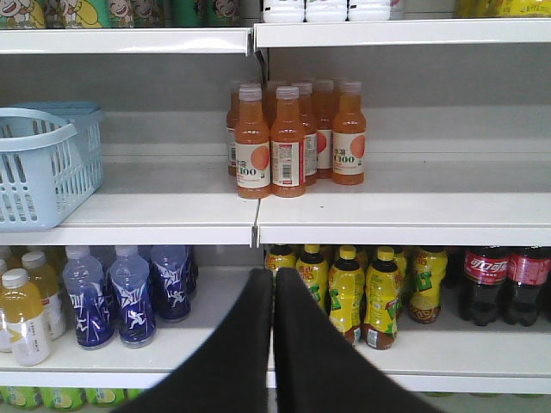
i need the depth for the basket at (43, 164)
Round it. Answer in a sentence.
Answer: Looking through the camera, the basket at (43, 164) is about 63 centimeters away.
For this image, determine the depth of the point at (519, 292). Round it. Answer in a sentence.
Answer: Seen from the camera, the point at (519, 292) lies at a depth of 86 centimeters.
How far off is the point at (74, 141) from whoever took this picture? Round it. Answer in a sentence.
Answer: Measured from the camera, the point at (74, 141) is 71 centimeters away.
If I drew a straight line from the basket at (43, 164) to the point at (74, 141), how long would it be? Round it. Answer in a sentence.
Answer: The distance from the basket at (43, 164) to the point at (74, 141) is 9 centimeters.
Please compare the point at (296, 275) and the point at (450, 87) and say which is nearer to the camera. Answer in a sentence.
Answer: Looking at the point at (296, 275) and the point at (450, 87), what sits nearer the lens is the point at (296, 275).
